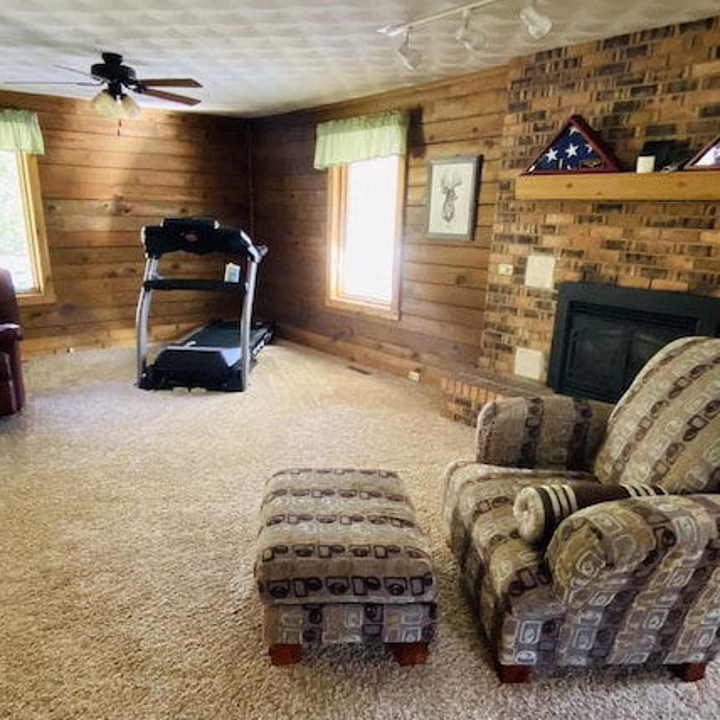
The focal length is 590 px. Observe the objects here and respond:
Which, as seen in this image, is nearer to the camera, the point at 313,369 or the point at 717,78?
the point at 717,78

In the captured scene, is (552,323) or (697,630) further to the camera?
(552,323)

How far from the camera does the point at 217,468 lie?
311 cm

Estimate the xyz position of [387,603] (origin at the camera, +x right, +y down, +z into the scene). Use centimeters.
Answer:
(8, 71, 167)

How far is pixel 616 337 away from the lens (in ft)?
11.3

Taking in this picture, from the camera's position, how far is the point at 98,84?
458 centimetres

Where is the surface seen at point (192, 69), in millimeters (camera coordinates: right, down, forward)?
(-1155, -1975, 4136)

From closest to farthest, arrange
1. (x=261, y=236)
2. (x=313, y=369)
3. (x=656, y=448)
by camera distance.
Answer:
1. (x=656, y=448)
2. (x=313, y=369)
3. (x=261, y=236)

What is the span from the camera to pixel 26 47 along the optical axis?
3.58m

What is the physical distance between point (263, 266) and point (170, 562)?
460cm

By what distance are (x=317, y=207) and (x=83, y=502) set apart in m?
3.74

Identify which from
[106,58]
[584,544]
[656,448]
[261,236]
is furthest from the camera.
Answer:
[261,236]

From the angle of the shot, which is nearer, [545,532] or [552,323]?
[545,532]

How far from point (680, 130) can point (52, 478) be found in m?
3.63

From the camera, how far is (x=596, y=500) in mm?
1650

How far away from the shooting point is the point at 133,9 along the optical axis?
294 centimetres

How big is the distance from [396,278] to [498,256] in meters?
1.12

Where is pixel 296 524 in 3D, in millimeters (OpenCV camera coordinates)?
(-193, 501, 1753)

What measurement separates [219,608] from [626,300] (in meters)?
2.66

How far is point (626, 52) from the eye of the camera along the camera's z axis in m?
3.28

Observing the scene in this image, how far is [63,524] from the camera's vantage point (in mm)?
2484

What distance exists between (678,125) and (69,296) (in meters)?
4.85

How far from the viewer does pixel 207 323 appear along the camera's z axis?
19.5 ft
